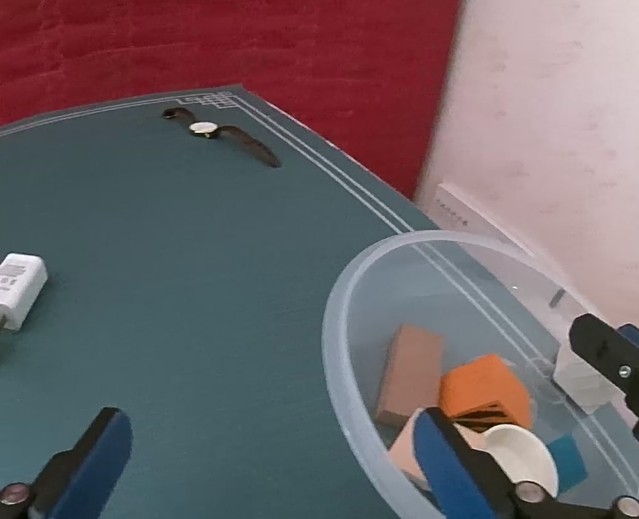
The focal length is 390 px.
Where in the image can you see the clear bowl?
(339, 364)

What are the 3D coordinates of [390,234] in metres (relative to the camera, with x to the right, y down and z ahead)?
(0.057, -0.020, 0.313)

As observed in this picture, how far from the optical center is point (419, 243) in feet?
0.826

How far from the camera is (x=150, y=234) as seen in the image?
0.841 feet

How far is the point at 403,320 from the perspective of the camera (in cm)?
23.7

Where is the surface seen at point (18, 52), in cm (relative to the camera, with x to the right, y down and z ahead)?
(-37.7, -28.9, 35.1)

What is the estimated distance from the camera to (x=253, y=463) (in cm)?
15.1

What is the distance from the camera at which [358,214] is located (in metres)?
0.327

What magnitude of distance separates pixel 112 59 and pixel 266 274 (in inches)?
16.88

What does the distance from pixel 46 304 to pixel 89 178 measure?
155 mm

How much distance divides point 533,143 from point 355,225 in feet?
2.065

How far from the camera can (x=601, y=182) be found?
611 millimetres

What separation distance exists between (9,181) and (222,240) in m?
0.232

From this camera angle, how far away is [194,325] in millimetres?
204

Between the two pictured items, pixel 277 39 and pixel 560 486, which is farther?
pixel 277 39

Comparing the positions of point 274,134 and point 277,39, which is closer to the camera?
point 274,134

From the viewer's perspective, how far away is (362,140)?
0.798 meters

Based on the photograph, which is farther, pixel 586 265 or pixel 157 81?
pixel 586 265
